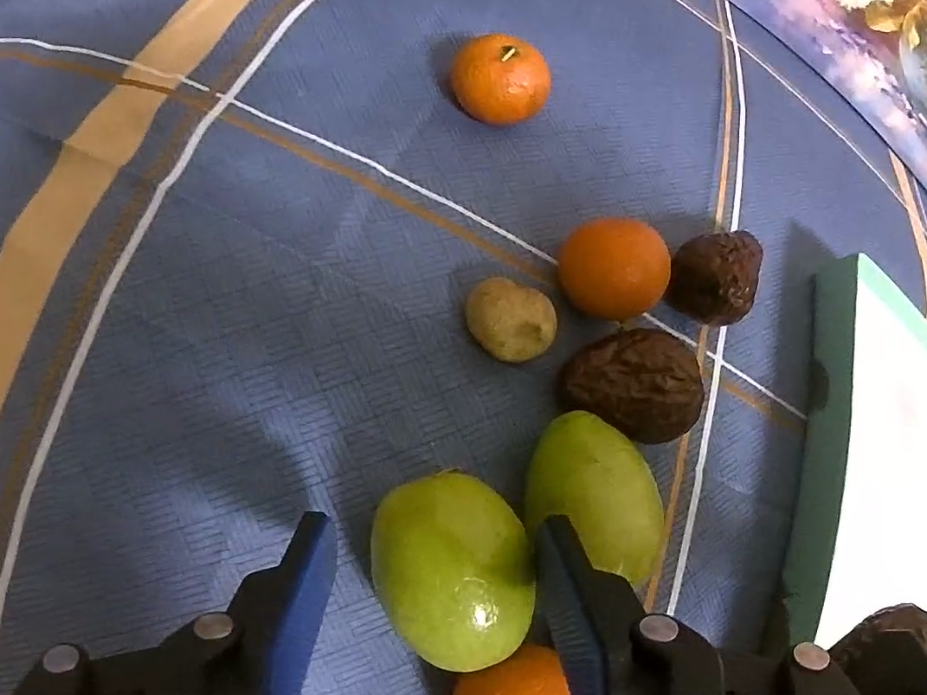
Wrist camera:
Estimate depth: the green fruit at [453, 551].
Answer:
Its depth is about 11.0 centimetres.
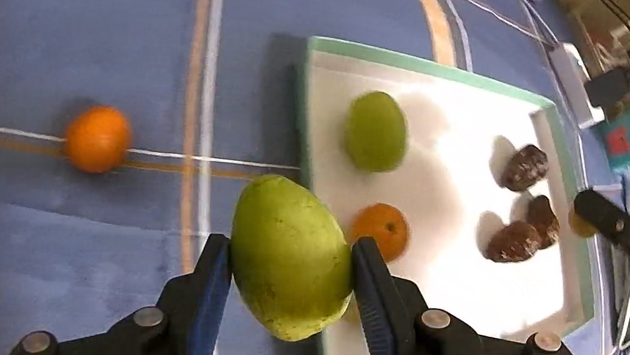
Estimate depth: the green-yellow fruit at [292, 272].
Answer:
Its depth is about 10.2 centimetres.
